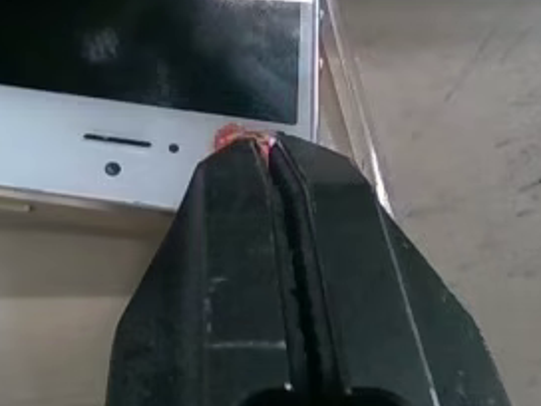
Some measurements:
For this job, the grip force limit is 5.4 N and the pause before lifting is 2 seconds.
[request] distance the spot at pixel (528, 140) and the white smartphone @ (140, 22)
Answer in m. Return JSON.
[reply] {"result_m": 0.062}
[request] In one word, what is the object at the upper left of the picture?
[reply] Phone
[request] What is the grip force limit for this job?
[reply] The grip force limit is 5.4 N.
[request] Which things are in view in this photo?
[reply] Phone, gripper fingers, clear plastic edge, pale surface
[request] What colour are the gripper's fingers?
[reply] The gripper's fingers are black.
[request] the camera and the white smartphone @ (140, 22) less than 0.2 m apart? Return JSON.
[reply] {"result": true}
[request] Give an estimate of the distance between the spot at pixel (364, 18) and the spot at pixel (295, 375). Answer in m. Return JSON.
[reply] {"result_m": 0.091}
